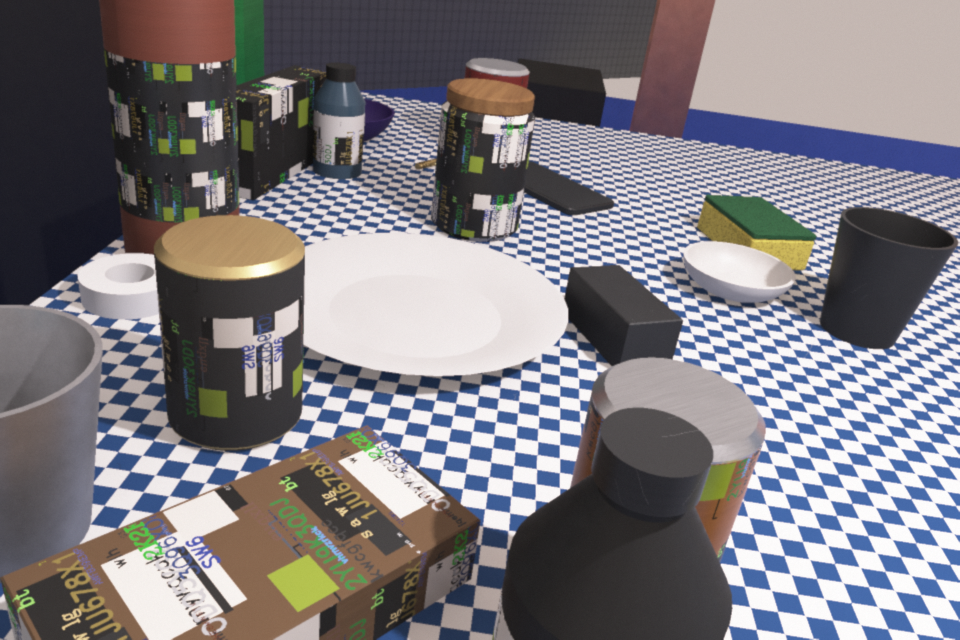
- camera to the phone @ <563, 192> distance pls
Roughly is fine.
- Estimated at 85 cm.
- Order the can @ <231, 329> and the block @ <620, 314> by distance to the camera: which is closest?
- The can is closer.
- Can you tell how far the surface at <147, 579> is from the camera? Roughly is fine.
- Roughly 30 cm.
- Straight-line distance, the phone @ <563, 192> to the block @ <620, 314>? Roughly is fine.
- It's about 34 cm.
